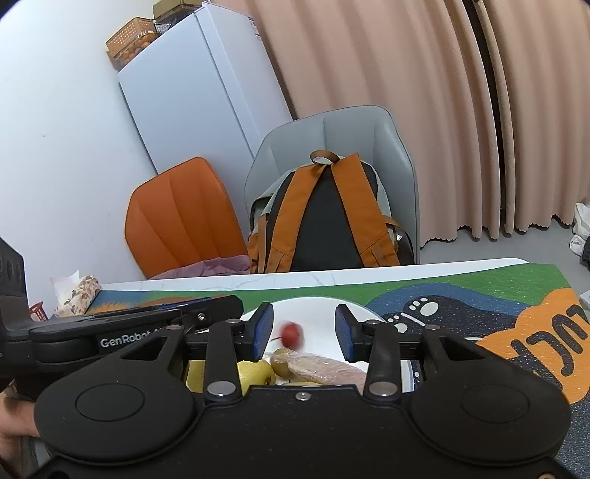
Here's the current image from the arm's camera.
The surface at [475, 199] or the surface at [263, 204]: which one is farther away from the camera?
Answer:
the surface at [475, 199]
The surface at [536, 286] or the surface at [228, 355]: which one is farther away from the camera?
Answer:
the surface at [536, 286]
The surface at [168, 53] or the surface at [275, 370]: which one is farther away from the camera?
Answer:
the surface at [168, 53]
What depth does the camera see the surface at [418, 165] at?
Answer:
1229 mm
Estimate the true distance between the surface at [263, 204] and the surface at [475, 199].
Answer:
1117 mm
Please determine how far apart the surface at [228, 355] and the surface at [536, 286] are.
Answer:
303 mm
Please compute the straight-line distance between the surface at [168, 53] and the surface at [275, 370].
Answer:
1098 mm
